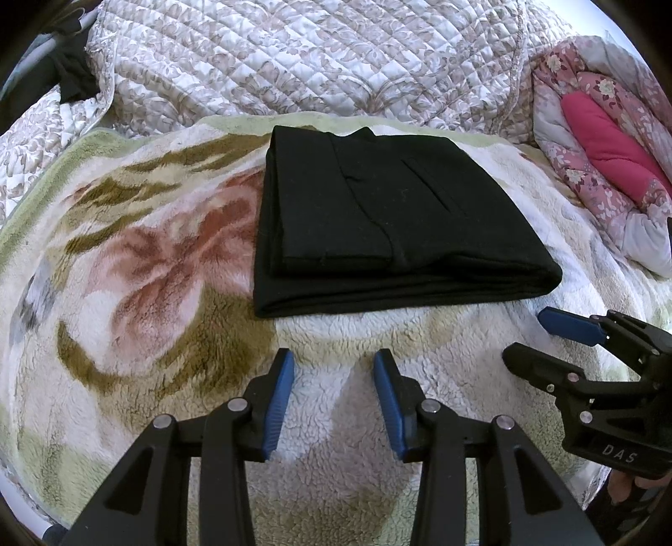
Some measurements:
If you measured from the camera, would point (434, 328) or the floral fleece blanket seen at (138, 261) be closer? Point (434, 328).
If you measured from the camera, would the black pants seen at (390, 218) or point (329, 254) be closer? Point (329, 254).
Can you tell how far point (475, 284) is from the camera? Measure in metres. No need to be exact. 0.14 metres.
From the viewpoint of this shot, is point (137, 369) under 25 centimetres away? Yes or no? Yes.
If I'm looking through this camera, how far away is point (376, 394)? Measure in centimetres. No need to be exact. 11 centimetres.
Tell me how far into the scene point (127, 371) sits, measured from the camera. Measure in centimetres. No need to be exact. 11 centimetres.
